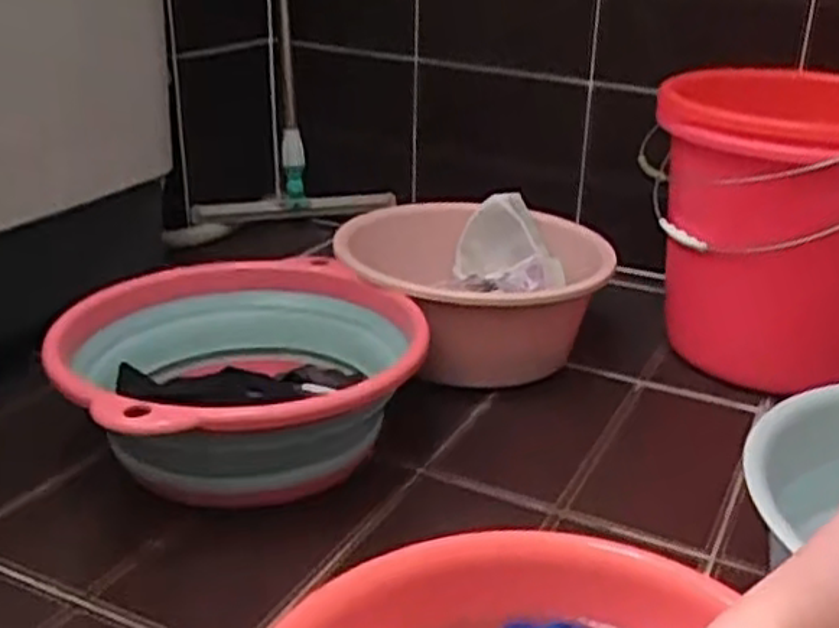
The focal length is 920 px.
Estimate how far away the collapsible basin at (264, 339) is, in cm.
91.7
